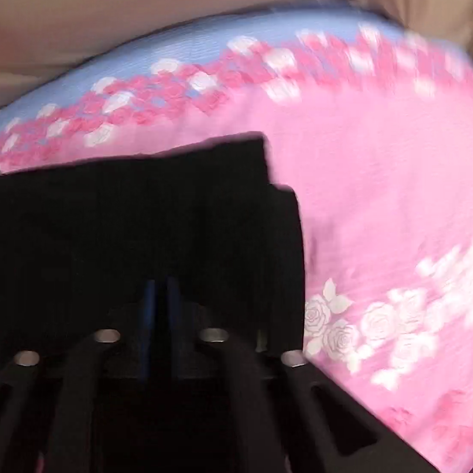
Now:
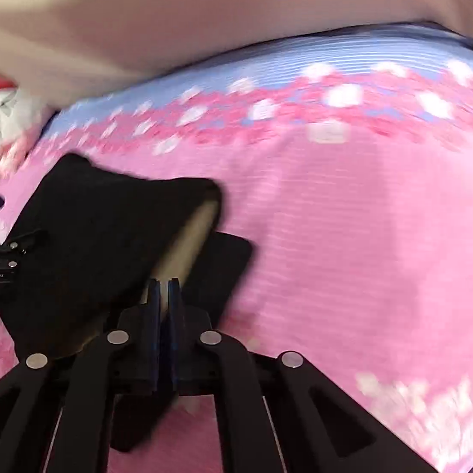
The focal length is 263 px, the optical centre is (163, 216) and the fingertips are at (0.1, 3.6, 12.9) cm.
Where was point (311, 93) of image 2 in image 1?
[244, 60]
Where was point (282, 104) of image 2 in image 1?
[220, 73]
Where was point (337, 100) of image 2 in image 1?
[273, 62]
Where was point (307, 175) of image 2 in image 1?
[283, 128]
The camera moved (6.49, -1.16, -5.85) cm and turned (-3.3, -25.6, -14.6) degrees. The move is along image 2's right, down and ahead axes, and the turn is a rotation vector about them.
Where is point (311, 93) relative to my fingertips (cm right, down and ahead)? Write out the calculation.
Same point in image 1: (244, 60)
Lens distortion: large, but it mostly cancels out here
Without the rotation = (244, 60) rotated by (3.3, 25.6, 14.6) degrees = (476, 32)
Shift in x = 476 - 311 = 165 px
Pixels from centre = 476 - 163 = 313 px
Depth = (focal length × move right - pixels from centre × move ahead) / shift = (263 × 6.49 - 313 × (-5.85)) / 165 = (1706.87 - (-1831.05)) / 165 = 3537.92 / 165 = 21.4 cm
Right of the camera ≈ 14.9 cm
Down from the camera ≈ -12.4 cm
From the fingertips = (right, down, depth) - fingertips = (14.9, -12.4, 21.4) - (0.1, 3.6, 12.9) = (14.8, -16.0, 8.5) cm
Between the fingers? no
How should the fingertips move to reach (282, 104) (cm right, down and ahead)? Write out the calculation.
Same point in image 1: (220, 73)
Lens distortion: large, but it mostly cancels out here
Without the rotation = (220, 73) rotated by (3.3, 25.6, 14.6) degrees = (426, 51)
Shift in x = 426 - 282 = 144 px
Pixels from centre = 426 - 163 = 263 px
Depth = (focal length × move right - pixels from centre × move ahead) / shift = (263 × 6.49 - 263 × (-5.85)) / 144 = (1706.87 - (-1538.55)) / 144 = 3245.42 / 144 = 22.5 cm
Right of the camera ≈ 11.8 cm
Down from the camera ≈ -11.1 cm
From the fingertips = (right, down, depth) - fingertips = (11.8, -11.1, 22.5) - (0.1, 3.6, 12.9) = (11.7, -14.7, 9.6) cm
Between the fingers? no
